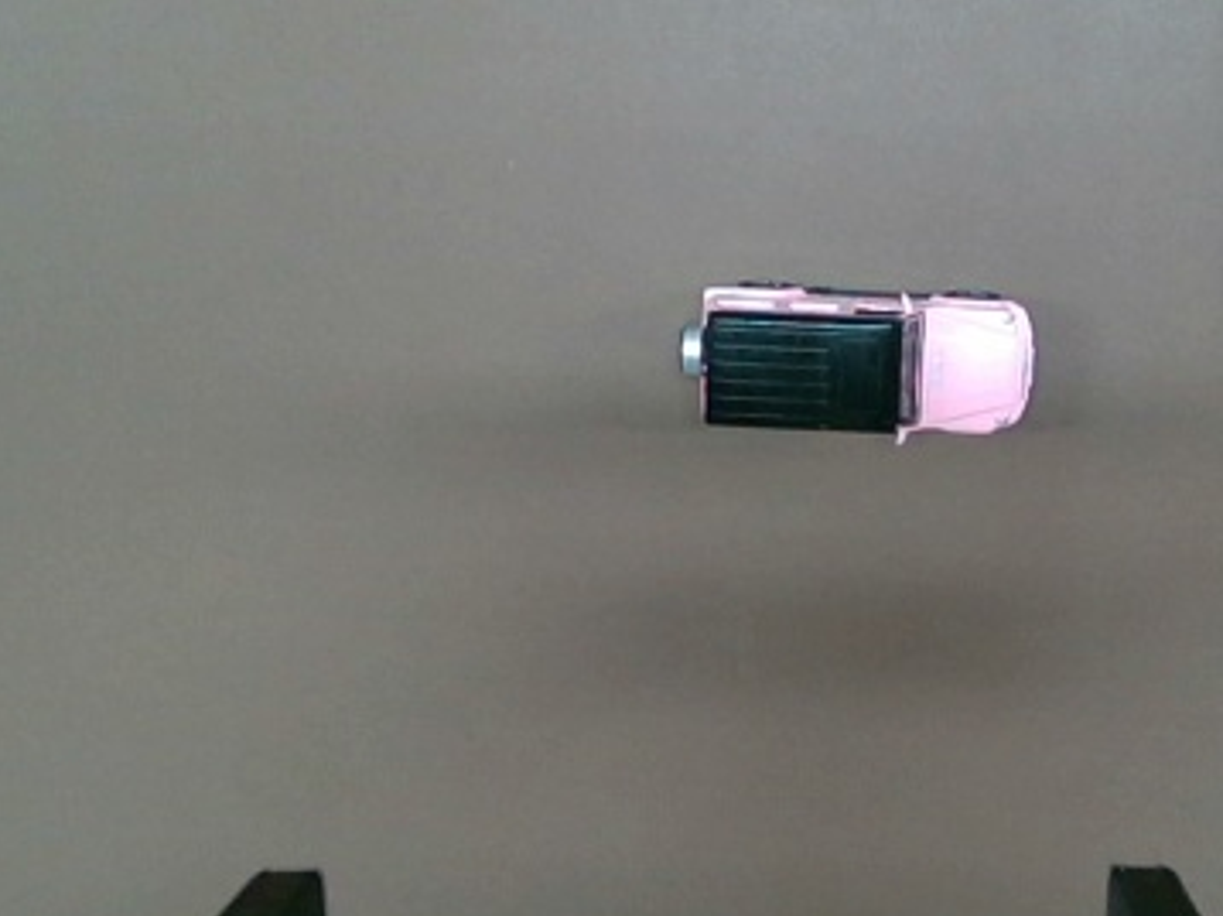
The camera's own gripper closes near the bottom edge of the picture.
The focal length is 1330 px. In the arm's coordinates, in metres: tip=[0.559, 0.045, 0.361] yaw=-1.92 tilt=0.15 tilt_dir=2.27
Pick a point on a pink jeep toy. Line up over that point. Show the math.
Pink jeep toy: pixel (780, 353)
Going straight down, the gripper lands at: (839, 377)
Gap right in the image ≈ -0.021 m
Gap up in the image ≈ 0.009 m
Image right, in the arm's axes = (cos(yaw), sin(yaw)) = (cos(-1.92), sin(-1.92)) = (-0.342, -0.940)
Image up, in the arm's axes = (-sin(yaw), cos(yaw)) = (0.940, -0.342)
Move = gap right · image right + gap up · image up = -0.021 · (-0.342, -0.940) + 0.009 · (0.940, -0.342) = (0.016, 0.017) m
Goal = tip + move = (0.559, 0.045) + (0.016, 0.017) = (0.575, 0.062) m
Length of the move = √(0.016² + 0.017²) = 0.023 m
Lined up to begin with (within 0.02 m)? 0.023 ≥ 0.02, so no
